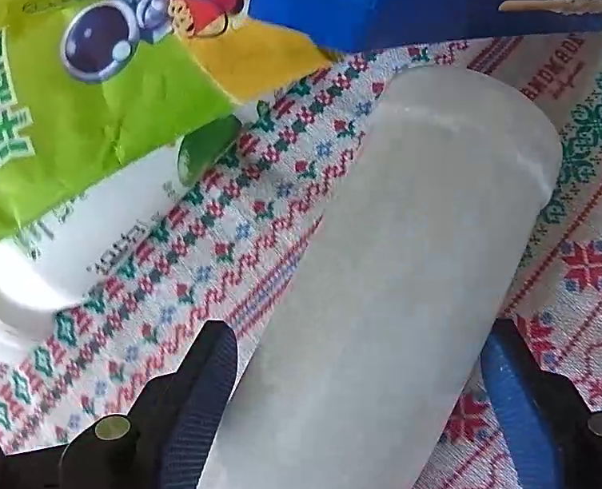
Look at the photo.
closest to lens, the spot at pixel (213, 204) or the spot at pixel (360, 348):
the spot at pixel (360, 348)
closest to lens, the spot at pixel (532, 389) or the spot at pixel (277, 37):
the spot at pixel (532, 389)
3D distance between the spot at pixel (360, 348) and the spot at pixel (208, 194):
97mm
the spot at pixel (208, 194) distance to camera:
170mm
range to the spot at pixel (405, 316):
91mm
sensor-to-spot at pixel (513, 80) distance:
149mm
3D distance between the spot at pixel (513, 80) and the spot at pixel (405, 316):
103mm
